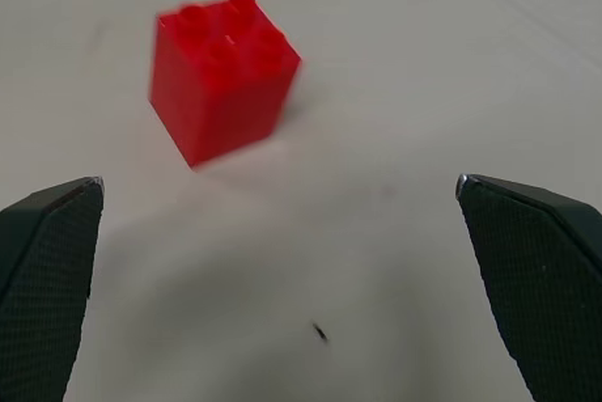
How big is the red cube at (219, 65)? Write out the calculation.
Real span ≈ 4.4 cm
Edge pixels: (193, 4), (252, 143)
Span in pixels = √((252 - 193)² + (143 - 4)²) = 151 px
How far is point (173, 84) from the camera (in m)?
0.145
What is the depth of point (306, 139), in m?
0.165
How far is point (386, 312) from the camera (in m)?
0.131
